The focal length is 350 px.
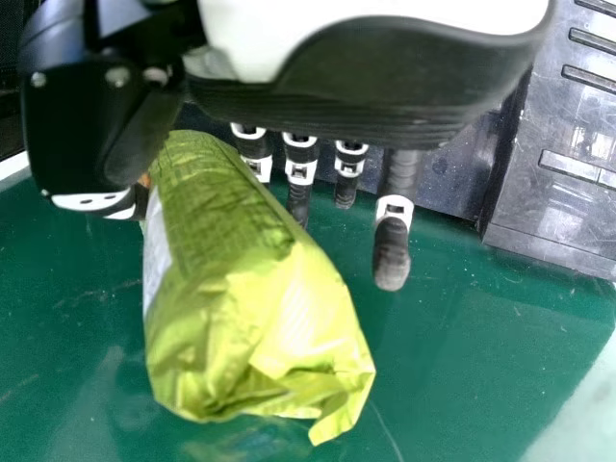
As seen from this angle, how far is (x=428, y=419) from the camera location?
0.09 metres

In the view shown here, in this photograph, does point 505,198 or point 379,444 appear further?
point 505,198

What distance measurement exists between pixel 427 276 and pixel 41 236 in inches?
7.47

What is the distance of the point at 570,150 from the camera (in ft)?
0.47

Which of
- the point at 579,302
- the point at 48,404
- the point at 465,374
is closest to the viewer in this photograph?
the point at 48,404

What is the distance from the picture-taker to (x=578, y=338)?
128 mm

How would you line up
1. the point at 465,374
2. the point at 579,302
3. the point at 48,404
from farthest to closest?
the point at 579,302, the point at 465,374, the point at 48,404

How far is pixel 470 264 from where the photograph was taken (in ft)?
0.57

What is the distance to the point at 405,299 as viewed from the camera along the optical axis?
144 mm

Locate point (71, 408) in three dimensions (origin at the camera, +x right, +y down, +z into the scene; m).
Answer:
(-0.072, 0.058, 0.074)

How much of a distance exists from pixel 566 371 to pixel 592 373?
0.01 meters

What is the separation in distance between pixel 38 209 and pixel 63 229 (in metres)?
0.03

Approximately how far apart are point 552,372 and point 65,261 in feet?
0.68

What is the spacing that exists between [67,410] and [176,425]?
0.03 metres

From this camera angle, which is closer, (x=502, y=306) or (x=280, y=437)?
(x=280, y=437)

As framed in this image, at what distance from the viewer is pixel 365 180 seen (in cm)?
22.1

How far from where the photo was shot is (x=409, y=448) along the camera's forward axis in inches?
3.29

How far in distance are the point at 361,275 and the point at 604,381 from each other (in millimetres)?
121

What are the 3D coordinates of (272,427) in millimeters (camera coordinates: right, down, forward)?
(-13, 61, 85)

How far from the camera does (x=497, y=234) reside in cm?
17.4

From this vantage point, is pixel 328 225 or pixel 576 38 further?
pixel 328 225

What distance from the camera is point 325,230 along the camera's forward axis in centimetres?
18.7

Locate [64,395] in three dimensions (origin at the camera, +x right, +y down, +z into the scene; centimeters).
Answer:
(-7.6, 5.5, 7.7)
